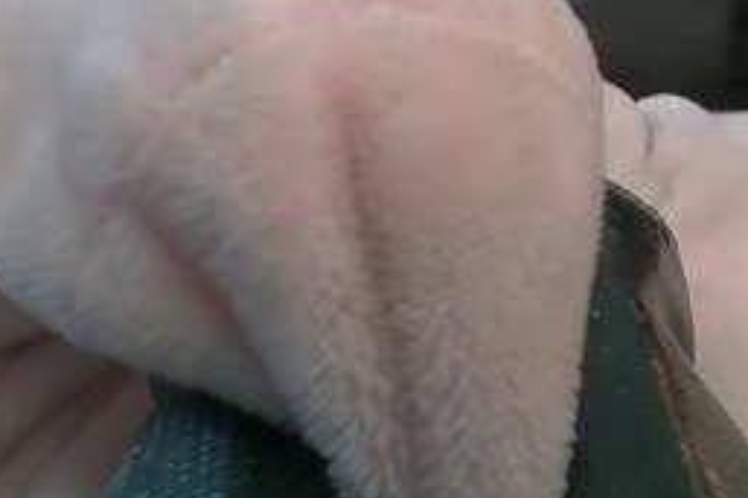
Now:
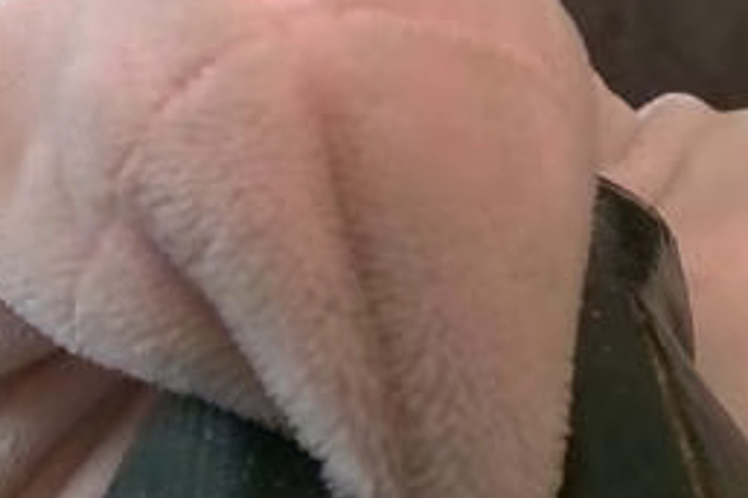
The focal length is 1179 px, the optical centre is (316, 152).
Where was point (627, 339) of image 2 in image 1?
on the gripper
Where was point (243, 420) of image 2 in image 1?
on the gripper
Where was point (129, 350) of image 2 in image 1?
on the gripper
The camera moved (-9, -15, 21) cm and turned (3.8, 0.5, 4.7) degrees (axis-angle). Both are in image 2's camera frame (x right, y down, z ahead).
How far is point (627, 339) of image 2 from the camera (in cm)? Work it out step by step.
In image 1: it moves with the camera, so can't triangulate
Estimated depth ≈ 6.7 cm
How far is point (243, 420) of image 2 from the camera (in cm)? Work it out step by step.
In image 1: it moves with the camera, so can't triangulate
Estimated depth ≈ 6.2 cm
